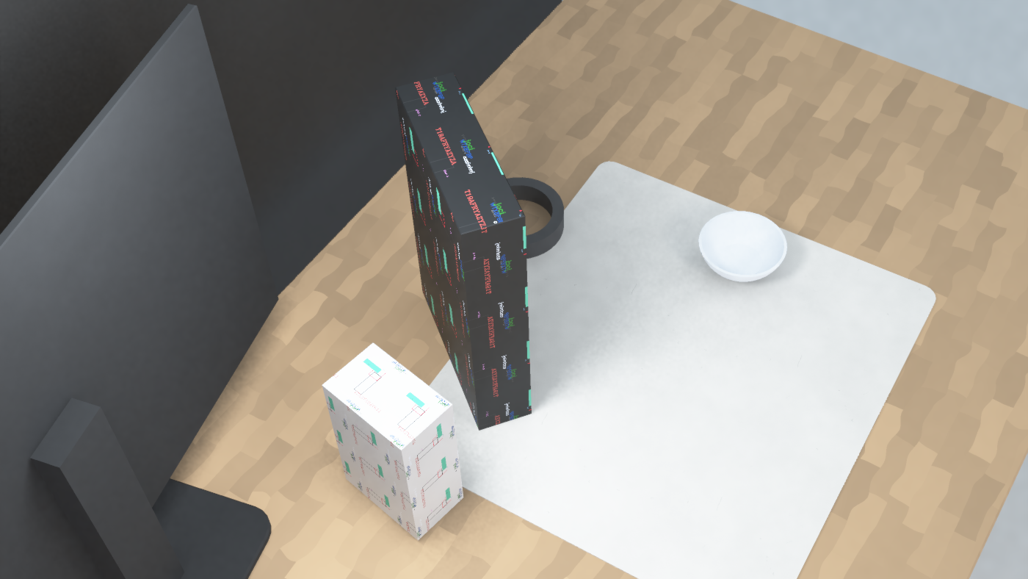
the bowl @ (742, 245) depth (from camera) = 1380 mm
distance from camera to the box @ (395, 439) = 1054 mm
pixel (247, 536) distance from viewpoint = 1170 mm
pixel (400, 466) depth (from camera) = 1075 mm
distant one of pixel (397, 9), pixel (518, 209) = Pixel (397, 9)
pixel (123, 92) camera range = 914 mm
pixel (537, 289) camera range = 1355 mm
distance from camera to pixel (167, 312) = 1054 mm
